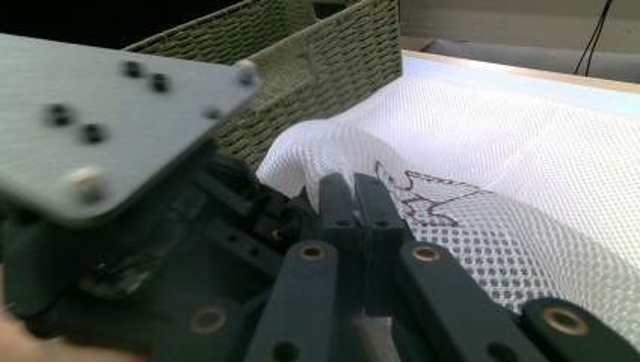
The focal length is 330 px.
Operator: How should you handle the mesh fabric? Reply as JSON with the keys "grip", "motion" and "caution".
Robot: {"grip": "pinch a fold of the fabric between the fingertips", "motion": "lift slowly and smoothly", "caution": "avoid snagging the holes or pulling hard enough to tear it"}
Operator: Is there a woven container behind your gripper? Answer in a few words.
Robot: Yes, there is.
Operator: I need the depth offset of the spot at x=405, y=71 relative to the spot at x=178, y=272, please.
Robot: by 36.0 cm
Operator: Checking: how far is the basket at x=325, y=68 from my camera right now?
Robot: 36.4 cm.
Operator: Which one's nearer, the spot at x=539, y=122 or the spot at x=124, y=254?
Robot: That's the spot at x=124, y=254.
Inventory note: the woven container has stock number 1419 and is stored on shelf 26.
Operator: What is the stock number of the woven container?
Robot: The woven container's stock number is 1419.
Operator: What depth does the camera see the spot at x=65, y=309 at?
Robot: That's 7.3 cm.
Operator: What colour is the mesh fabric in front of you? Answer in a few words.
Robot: White.
